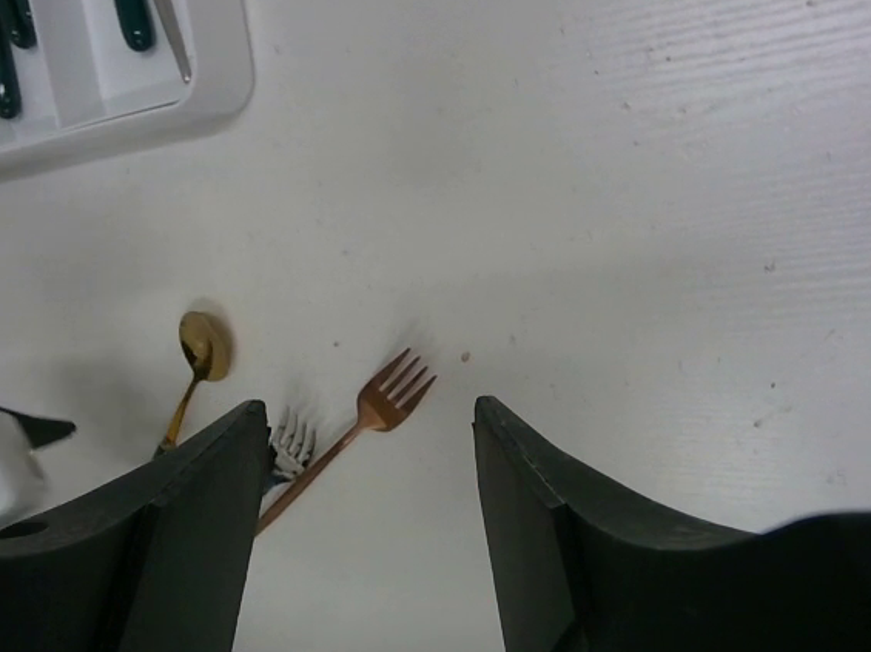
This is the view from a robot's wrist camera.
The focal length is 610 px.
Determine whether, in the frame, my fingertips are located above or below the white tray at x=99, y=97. Below.
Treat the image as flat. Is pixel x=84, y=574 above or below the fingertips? Below.
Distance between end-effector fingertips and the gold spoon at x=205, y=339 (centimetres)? 21.6 centimetres.
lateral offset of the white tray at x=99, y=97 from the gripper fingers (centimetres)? Left by 15.8 centimetres.
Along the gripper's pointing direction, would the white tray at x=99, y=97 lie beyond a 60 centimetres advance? No.
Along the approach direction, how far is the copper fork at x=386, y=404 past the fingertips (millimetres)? 90 millimetres.
